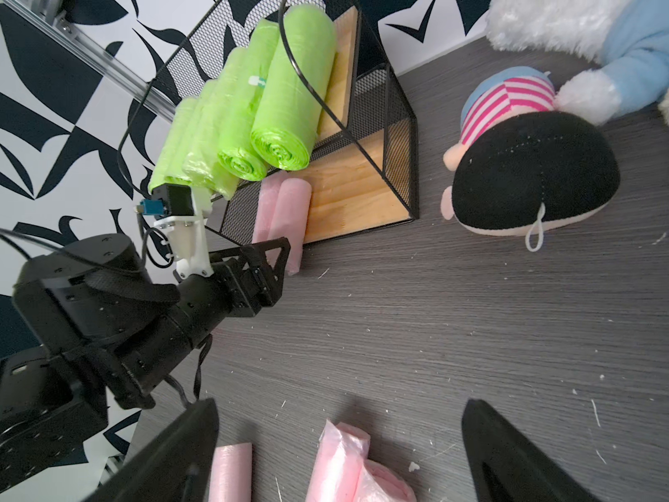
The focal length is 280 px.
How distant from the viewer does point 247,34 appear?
52.4 centimetres

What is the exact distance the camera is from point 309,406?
0.354 meters

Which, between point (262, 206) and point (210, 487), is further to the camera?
point (262, 206)

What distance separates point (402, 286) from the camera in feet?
1.088

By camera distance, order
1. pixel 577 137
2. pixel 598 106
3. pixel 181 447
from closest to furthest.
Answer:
1. pixel 181 447
2. pixel 577 137
3. pixel 598 106

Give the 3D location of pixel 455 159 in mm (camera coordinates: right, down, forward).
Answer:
(132, -93, 302)

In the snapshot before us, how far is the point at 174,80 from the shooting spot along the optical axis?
0.652 metres

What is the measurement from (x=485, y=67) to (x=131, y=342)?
49.5 centimetres

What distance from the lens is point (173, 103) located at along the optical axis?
28.20 inches

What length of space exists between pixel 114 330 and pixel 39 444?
8.9 centimetres

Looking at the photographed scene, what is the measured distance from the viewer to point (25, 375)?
21.6cm

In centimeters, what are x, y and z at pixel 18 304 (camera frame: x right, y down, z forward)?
(-20.1, 3.2, 18.6)

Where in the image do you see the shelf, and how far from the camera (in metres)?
[349,195], 0.419 metres

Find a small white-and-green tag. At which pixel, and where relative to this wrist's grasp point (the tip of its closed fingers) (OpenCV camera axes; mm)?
[256,80], offset (-76, -198, 170)

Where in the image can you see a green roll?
(245,130)

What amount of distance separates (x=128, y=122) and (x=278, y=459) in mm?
740

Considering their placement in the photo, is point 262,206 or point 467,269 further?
point 262,206

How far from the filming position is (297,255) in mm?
426

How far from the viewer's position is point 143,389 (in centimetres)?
23.0

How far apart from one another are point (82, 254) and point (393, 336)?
0.286 m
